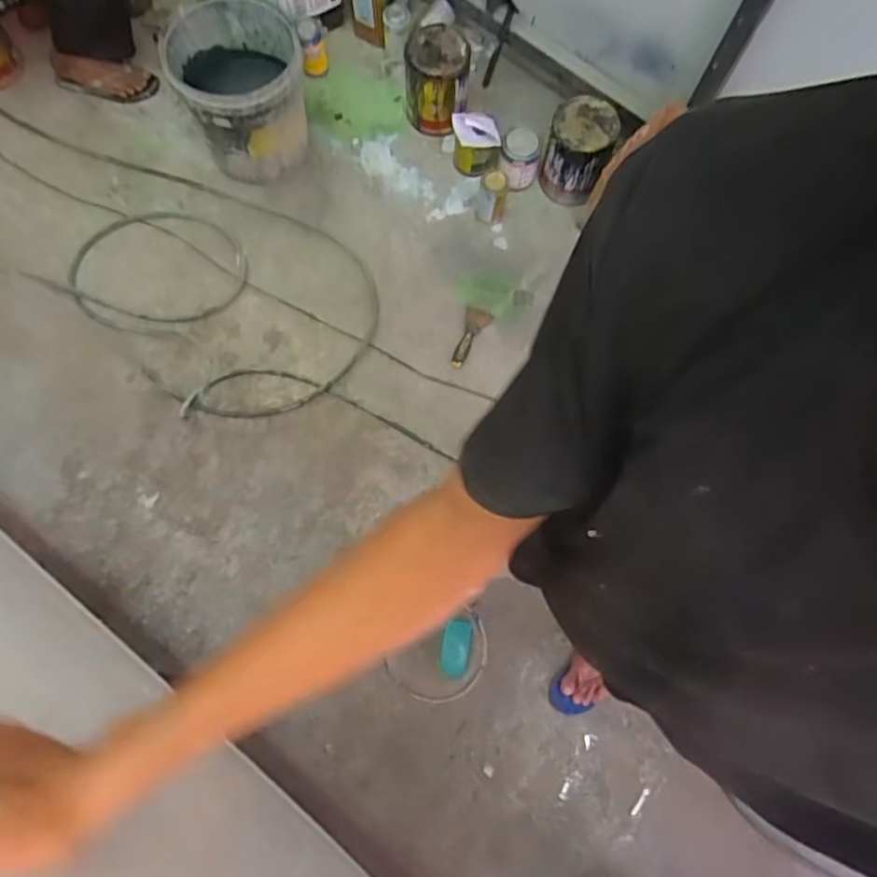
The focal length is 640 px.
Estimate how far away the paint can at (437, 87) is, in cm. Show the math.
Opposite edges: (437, 23), (437, 136)
Physical span: about 29.8 cm
Span in the image = 136 - 23 = 113 px
Depth = focal length * physical span / span in the image = 640 * 29.8 / 113 = 168.8 cm
